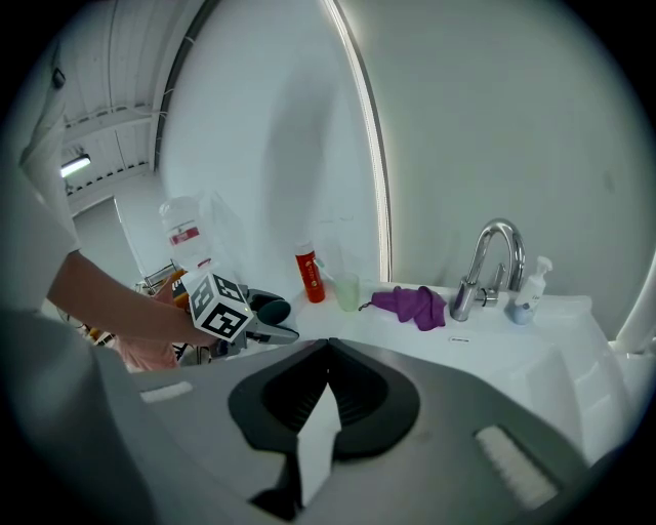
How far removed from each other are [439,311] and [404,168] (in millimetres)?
424

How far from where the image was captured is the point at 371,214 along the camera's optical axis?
0.427m

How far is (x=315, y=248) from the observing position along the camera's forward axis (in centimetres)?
54.2

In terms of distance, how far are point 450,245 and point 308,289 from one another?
0.492 m

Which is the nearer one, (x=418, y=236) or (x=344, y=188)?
(x=344, y=188)

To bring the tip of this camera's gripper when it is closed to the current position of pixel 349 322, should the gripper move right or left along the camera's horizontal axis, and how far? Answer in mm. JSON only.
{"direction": "right", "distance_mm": 67}

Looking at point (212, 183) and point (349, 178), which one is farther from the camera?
point (212, 183)

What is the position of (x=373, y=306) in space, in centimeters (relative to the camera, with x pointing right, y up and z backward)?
(13.1, -12.6, -42.3)

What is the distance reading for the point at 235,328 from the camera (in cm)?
20.6

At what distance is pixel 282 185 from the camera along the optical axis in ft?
1.624

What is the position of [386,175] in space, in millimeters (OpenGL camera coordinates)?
(197, 288, -459)

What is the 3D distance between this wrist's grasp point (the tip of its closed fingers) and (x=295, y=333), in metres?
0.210

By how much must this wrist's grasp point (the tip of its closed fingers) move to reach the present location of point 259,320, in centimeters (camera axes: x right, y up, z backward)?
(-11.6, -5.3, -15.2)

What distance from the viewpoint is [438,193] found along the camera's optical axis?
39.0 cm

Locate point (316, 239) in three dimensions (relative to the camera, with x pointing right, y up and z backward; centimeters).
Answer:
(-4.0, 7.7, -52.1)

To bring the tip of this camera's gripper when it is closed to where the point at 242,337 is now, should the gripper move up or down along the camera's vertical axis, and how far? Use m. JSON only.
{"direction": "down", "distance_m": 0.077}

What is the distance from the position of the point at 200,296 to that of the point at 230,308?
58mm

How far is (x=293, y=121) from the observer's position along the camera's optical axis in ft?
1.198

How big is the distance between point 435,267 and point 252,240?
0.813 m

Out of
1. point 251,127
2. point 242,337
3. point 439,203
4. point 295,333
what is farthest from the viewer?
point 251,127

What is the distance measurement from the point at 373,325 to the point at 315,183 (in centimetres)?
43.6

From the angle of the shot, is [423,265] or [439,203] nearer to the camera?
[439,203]

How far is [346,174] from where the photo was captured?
369mm

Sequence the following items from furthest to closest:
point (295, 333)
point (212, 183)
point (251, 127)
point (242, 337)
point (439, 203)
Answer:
point (212, 183) > point (251, 127) > point (439, 203) > point (295, 333) > point (242, 337)

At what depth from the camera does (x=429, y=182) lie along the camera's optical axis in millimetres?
390

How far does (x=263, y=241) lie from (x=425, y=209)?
0.664 meters

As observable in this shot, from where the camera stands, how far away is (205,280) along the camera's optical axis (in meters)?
0.207
